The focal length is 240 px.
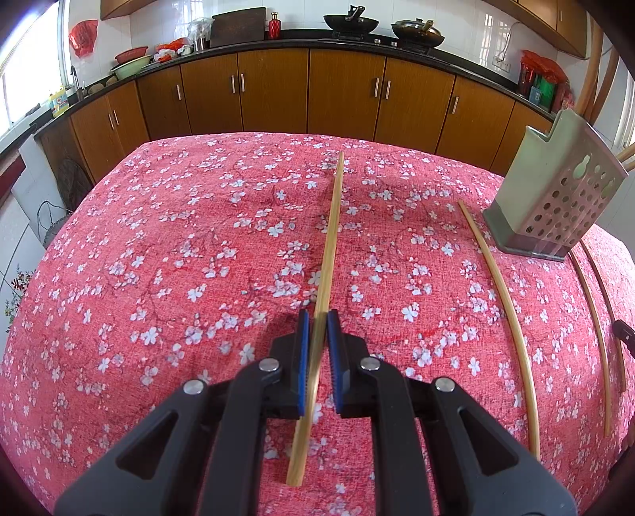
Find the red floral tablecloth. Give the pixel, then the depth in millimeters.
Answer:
(178, 258), 146 millimeters

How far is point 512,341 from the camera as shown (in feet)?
0.380

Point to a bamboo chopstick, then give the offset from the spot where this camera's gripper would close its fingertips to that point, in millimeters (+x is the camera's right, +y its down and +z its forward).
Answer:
(331, 234), offset (10, -51, 30)

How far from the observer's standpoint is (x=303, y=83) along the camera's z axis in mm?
994

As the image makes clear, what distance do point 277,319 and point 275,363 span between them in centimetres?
4.8

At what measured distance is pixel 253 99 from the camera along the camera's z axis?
3.535 ft

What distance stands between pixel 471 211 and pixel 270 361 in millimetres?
219

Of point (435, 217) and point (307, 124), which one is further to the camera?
point (307, 124)

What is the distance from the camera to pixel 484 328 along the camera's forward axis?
124mm

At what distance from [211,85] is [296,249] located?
1391 millimetres

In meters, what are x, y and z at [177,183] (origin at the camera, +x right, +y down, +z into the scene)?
(-0.134, -0.074, 0.201)

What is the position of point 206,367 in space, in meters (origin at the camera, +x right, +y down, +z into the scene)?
(-0.055, 0.054, 0.105)

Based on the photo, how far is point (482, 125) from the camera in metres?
0.970

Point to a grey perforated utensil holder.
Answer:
(555, 190)

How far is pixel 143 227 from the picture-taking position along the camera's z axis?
0.162 metres

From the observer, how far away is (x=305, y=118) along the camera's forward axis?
1.152 meters

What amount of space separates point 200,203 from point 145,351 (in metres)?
0.123

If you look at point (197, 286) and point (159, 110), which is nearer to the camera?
point (197, 286)

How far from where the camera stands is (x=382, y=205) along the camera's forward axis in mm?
190
